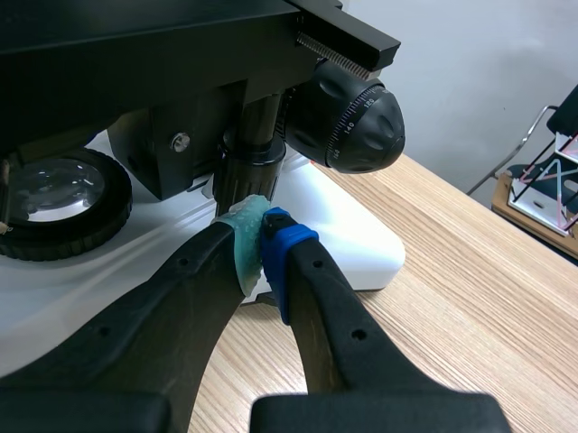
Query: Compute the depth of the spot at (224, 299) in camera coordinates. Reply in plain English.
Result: Somewhere near 10.6 cm.
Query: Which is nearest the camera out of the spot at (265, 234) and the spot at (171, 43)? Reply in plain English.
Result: The spot at (171, 43) is nearer the lens.
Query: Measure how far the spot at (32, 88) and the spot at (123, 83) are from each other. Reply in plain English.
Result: I'd say 1.7 cm.
